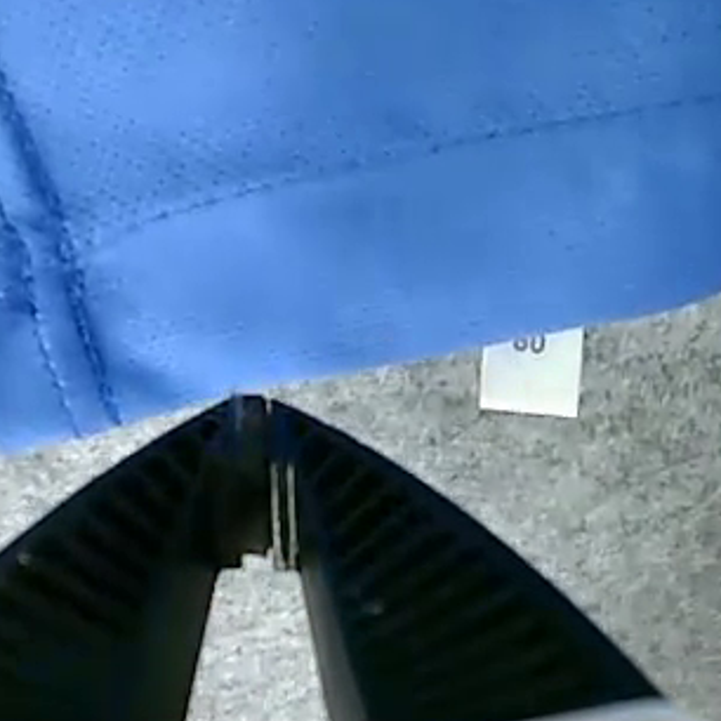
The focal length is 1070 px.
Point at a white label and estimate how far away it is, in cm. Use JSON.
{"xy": [531, 371], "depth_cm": 16.2}
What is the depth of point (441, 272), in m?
0.14
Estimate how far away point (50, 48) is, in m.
0.13
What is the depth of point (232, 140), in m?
0.14
